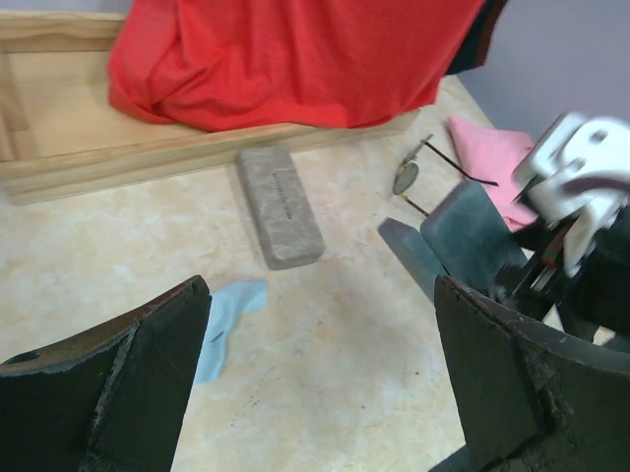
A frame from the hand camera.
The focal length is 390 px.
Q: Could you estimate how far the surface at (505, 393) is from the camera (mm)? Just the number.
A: 91
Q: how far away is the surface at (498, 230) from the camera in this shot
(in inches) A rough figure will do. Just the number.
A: 13
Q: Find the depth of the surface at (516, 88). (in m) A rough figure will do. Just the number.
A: 0.81
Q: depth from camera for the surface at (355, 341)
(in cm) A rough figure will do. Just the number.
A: 45
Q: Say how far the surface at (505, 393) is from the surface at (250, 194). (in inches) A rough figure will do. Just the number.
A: 16
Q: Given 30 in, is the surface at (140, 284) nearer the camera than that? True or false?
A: True.
